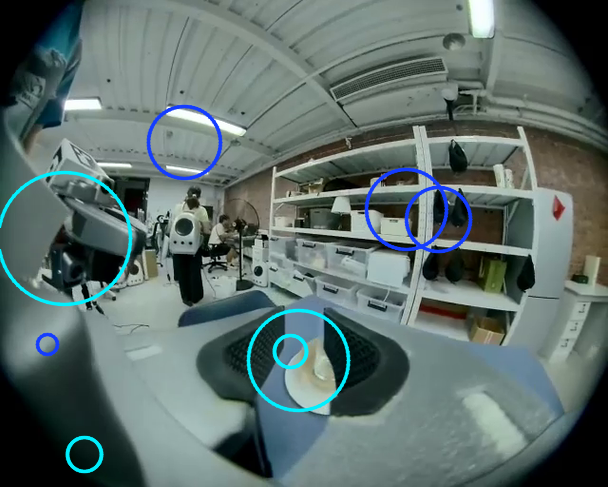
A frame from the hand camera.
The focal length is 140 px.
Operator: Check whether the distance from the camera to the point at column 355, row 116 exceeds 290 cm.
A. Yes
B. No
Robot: B. No
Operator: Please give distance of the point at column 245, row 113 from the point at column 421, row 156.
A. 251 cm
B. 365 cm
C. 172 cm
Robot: A. 251 cm
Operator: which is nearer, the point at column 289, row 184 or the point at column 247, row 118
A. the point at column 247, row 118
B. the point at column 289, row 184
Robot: A. the point at column 247, row 118
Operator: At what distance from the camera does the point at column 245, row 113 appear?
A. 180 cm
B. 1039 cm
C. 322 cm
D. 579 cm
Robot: A. 180 cm
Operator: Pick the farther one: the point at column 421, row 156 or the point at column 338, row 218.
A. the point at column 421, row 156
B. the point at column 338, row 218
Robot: B. the point at column 338, row 218
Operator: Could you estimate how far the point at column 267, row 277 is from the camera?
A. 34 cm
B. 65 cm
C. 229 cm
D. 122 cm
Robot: C. 229 cm
